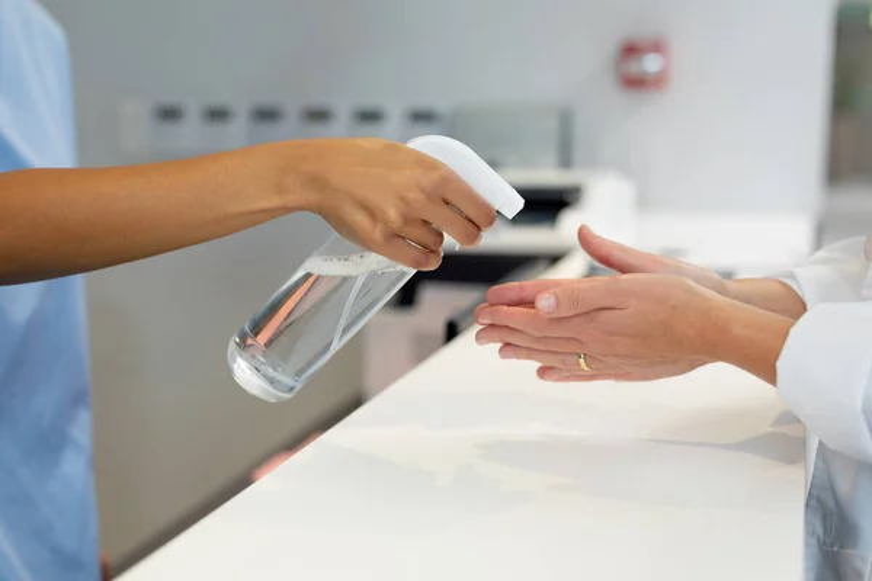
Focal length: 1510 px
Physically, the clear plastic bottle near x=340, y=292 is about 9.1 in in length.
The real-world width of the clear plastic bottle near x=340, y=292 is close to 2.3 in.
